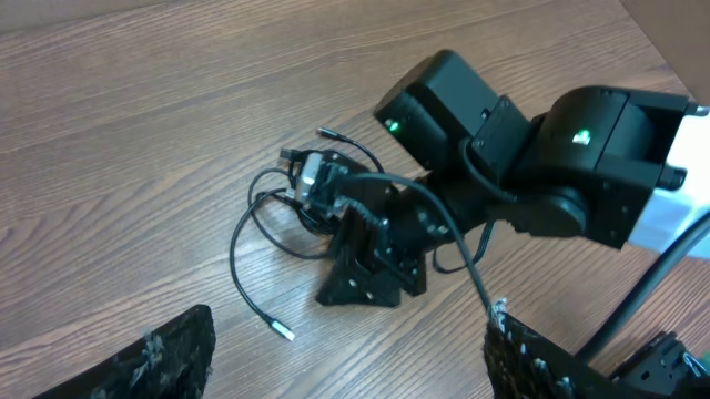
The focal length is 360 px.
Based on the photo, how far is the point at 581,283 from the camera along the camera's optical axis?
20.58 inches

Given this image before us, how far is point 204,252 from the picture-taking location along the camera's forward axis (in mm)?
424

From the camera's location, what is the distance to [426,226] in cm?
27.9

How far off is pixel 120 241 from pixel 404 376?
36.6cm

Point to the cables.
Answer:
(315, 221)

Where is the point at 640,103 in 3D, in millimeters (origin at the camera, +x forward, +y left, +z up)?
(192, -153, 52)

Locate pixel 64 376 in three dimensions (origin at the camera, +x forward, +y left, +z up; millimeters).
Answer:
(359, 293, -177)

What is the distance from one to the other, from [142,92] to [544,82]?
2.090ft

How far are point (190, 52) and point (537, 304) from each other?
598 mm

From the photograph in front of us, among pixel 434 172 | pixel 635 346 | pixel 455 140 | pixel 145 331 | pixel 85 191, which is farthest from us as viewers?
pixel 635 346

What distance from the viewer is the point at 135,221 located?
41.8 cm

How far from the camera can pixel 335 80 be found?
53.9cm

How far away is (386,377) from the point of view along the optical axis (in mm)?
425

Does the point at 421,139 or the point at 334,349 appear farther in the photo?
the point at 334,349

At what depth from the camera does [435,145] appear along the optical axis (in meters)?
0.24

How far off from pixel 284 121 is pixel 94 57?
259 mm

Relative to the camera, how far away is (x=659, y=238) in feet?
0.60

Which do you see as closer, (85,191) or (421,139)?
(421,139)
